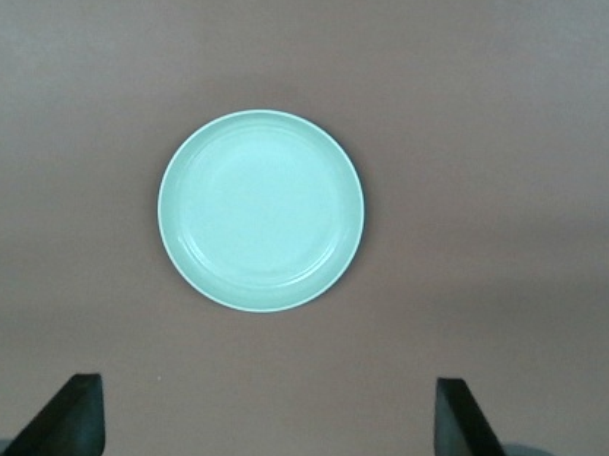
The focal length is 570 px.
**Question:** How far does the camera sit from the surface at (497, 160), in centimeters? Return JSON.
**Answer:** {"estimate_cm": 55.6}

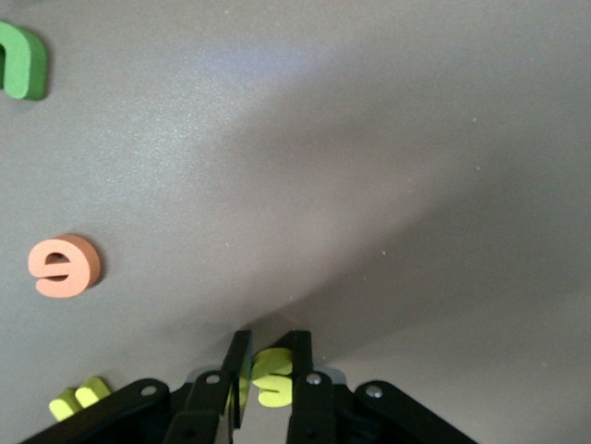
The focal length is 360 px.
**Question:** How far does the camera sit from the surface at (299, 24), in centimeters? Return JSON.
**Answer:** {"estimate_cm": 13.0}

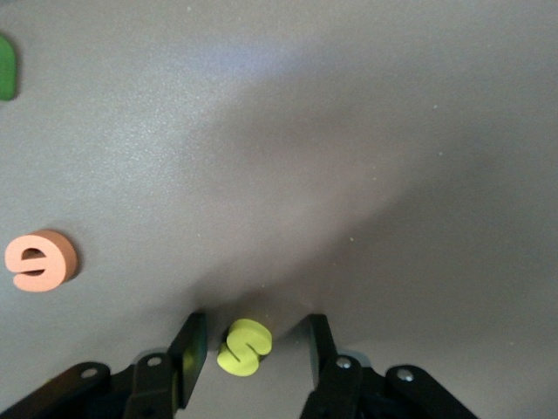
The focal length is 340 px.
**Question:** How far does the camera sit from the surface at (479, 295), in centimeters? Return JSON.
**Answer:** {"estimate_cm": 15.0}

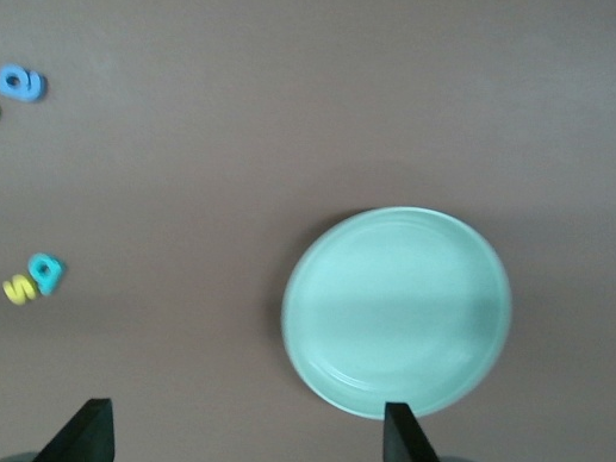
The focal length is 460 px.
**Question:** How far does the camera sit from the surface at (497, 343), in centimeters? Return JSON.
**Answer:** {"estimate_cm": 41.8}

